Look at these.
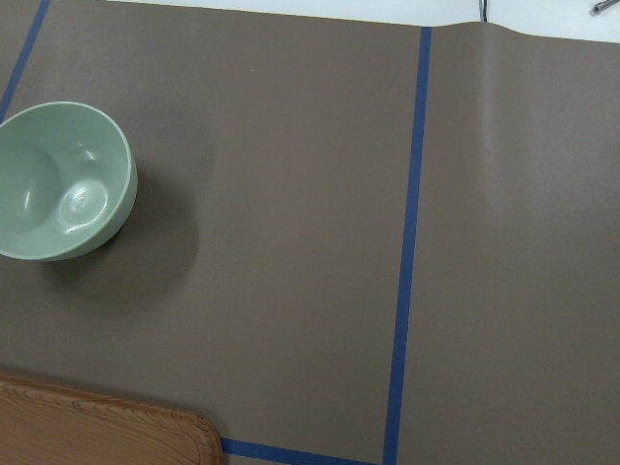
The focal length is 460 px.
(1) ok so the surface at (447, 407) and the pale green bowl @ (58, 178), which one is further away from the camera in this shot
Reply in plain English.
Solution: Depth comparison of the surface at (447, 407) and the pale green bowl @ (58, 178): the farther is the pale green bowl @ (58, 178).
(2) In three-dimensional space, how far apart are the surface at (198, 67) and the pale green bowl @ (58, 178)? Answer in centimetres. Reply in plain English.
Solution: The real-world distance between the surface at (198, 67) and the pale green bowl @ (58, 178) is approximately 16.6 centimetres.
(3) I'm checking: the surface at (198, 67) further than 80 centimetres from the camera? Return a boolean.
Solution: False
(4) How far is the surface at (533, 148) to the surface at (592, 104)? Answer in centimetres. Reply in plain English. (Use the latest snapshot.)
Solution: Measured in 3D, the distance from the surface at (533, 148) to the surface at (592, 104) is 7.3 centimetres.
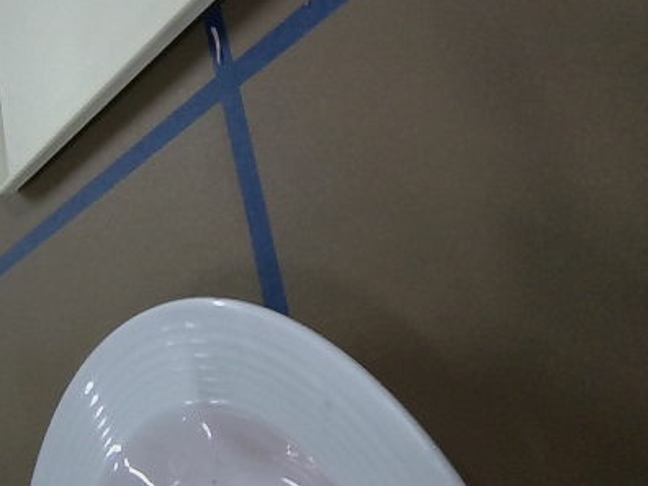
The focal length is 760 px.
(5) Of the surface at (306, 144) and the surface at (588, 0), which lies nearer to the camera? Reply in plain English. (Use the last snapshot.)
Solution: Looking at the surface at (306, 144) and the surface at (588, 0), what sits nearer the lens is the surface at (588, 0).
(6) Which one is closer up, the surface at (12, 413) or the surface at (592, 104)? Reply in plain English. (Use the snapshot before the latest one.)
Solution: Checking the surface at (12, 413) against the surface at (592, 104), the one with less depth is the surface at (12, 413).
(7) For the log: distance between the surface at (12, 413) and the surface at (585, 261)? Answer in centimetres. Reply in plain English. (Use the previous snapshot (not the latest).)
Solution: distance from the surface at (12, 413) to the surface at (585, 261) is roughly 46.2 centimetres
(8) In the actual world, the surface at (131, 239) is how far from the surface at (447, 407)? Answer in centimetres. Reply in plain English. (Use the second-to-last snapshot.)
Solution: In the real scene, the surface at (131, 239) and the surface at (447, 407) are separated by 28.8 centimetres, point to point.
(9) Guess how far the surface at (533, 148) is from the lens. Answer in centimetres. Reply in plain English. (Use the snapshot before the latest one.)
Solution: The scene depth at the surface at (533, 148) is 40.0 centimetres.
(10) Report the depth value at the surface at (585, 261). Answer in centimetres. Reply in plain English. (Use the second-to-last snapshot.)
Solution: Along the camera's viewing axis, the surface at (585, 261) is 36.6 centimetres out.
